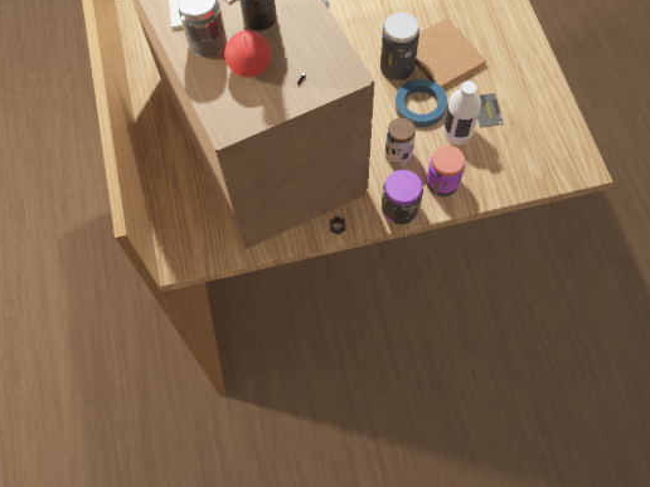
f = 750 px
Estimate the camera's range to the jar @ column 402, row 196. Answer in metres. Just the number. 1.49
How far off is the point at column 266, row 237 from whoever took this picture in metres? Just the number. 1.56
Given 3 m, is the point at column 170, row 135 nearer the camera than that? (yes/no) yes
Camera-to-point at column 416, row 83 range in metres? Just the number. 1.69
